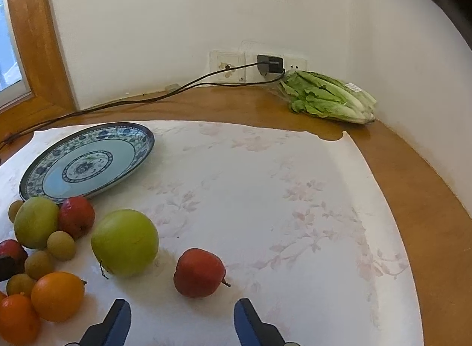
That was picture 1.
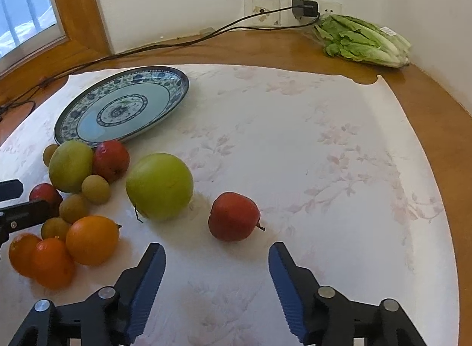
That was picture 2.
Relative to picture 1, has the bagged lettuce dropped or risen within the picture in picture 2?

risen

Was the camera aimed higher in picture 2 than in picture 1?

no

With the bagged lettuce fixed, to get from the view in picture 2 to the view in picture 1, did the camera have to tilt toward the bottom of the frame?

no

